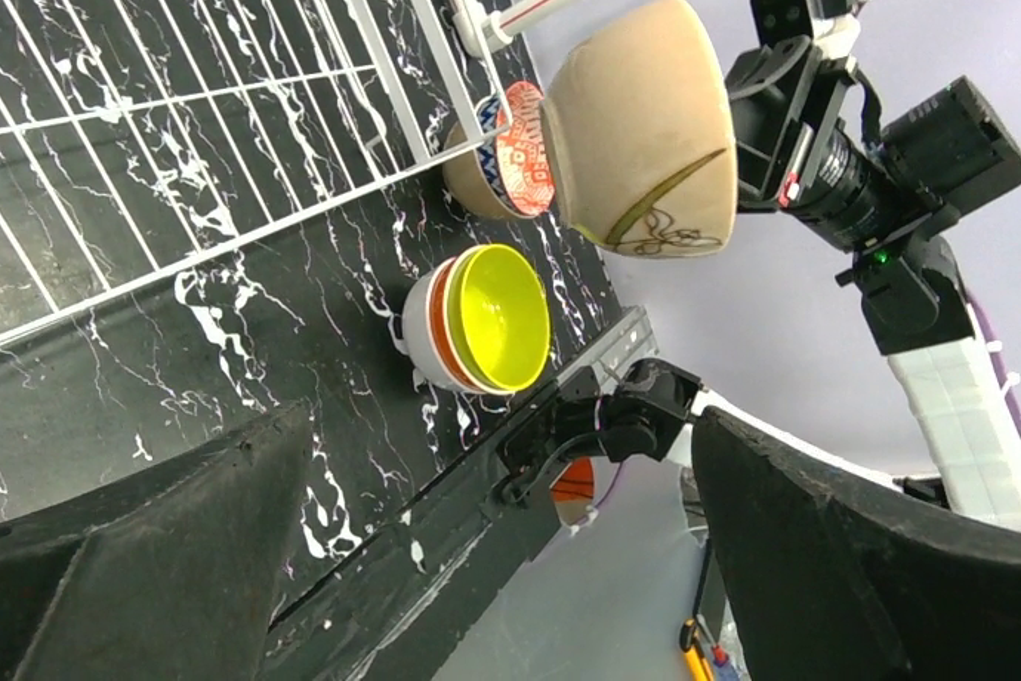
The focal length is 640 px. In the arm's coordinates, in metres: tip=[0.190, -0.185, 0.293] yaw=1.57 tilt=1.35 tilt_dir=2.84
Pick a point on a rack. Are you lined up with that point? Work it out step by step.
Rack: pixel (231, 3)
Spot straight below the gripper: (37, 475)
Gap right in the picture ≈ 0.049 m
Gap up in the picture ≈ 0.328 m
Picture right, in the arm's axes = (cos(yaw), sin(yaw)) = (cos(1.57), sin(1.57)) = (0.001, 1.000)
Picture up, in the arm's axes = (-sin(yaw), cos(yaw)) = (-1.000, 0.001)
Move = gap right · picture right + gap up · picture up = 0.049 · (0.001, 1.000) + 0.328 · (-1.000, 0.001) = (-0.328, 0.049) m
New position = tip + move = (0.190, -0.185) + (-0.328, 0.049) = (-0.138, -0.136) m
Length of the move = √((-0.328)² + 0.049²) = 0.332 m
Lined up (within 0.02 m)? 0.332 ≥ 0.02, so no
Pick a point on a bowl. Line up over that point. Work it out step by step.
Bowl: pixel (496, 296)
Spot straight below the gripper: (37, 475)
Gap right in the picture ≈ 0.281 m
Gap up in the picture ≈ 0.168 m
Picture right, in the arm's axes = (cos(yaw), sin(yaw)) = (cos(1.57), sin(1.57)) = (0.001, 1.000)
Picture up, in the arm's axes = (-sin(yaw), cos(yaw)) = (-1.000, 0.001)
Move = gap right · picture right + gap up · picture up = 0.281 · (0.001, 1.000) + 0.168 · (-1.000, 0.001) = (-0.168, 0.281) m
New position = tip + move = (0.190, -0.185) + (-0.168, 0.281) = (0.022, 0.096) m
Length of the move = √((-0.168)² + 0.281²) = 0.327 m
Lined up before moving (within 0.02 m)? 0.327 ≥ 0.02, so no
